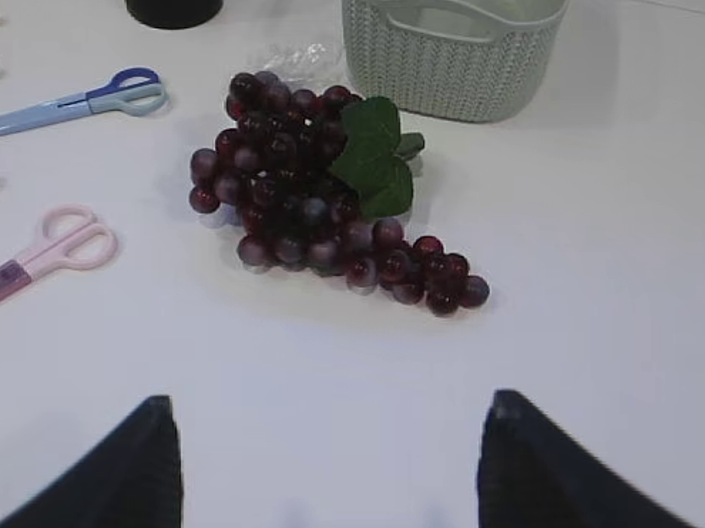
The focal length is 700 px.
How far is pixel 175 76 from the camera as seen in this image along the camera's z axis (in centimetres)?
52.7

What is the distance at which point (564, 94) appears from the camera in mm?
538

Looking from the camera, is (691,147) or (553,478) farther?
(691,147)

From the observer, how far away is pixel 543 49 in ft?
1.510

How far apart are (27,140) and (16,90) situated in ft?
0.185

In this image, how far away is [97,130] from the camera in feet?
1.590

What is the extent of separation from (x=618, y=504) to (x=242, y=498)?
27.5 cm

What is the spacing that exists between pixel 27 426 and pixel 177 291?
106 millimetres

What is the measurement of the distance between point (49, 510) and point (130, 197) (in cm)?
39.0

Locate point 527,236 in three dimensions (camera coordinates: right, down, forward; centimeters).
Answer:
(11.1, -1.7, 44.6)

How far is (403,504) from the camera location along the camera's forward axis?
0.336 metres

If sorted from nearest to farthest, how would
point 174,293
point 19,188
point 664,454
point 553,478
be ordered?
1. point 553,478
2. point 664,454
3. point 174,293
4. point 19,188

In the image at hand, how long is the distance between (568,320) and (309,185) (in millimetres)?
171

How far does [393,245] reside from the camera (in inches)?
15.84

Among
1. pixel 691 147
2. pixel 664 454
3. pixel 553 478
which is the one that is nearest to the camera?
pixel 553 478

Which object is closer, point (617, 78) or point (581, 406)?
point (581, 406)

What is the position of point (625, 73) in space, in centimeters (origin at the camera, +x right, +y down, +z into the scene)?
(21.4, -15.0, 55.9)

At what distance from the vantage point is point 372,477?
0.343 metres

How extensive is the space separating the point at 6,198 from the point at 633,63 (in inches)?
18.71

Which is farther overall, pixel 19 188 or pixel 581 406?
pixel 19 188

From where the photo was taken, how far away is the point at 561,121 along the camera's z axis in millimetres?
518

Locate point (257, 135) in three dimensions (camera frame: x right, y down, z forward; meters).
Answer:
(-0.053, -0.071, 0.388)

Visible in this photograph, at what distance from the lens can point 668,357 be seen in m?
0.395
